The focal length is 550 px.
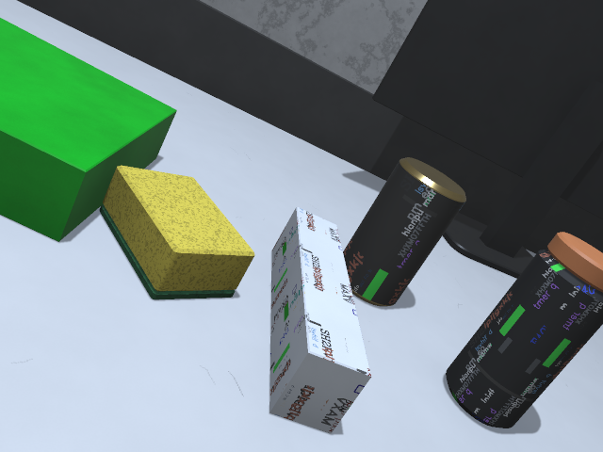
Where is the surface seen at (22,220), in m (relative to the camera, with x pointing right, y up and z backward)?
(-0.170, 0.003, -0.342)

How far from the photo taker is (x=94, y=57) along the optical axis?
69.4 cm

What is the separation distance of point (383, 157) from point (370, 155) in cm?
2.3

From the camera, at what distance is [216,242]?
0.36 meters

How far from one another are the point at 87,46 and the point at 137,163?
353mm

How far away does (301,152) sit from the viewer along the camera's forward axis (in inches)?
31.09

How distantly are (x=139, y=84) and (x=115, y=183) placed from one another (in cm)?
35.0

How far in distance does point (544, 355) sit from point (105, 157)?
32.1 cm

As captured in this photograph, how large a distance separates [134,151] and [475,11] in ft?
1.54

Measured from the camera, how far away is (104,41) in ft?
2.61

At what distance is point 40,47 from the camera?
468 mm

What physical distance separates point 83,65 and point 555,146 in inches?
23.89

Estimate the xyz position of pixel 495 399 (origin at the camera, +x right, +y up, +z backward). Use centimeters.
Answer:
(13.9, -12.5, -38.9)

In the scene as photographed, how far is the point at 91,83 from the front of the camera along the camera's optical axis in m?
0.46

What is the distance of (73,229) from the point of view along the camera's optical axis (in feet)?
1.19

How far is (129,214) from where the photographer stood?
1.204ft

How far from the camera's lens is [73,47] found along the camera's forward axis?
687mm

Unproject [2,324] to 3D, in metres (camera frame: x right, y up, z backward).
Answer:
(-0.145, -0.048, -0.271)
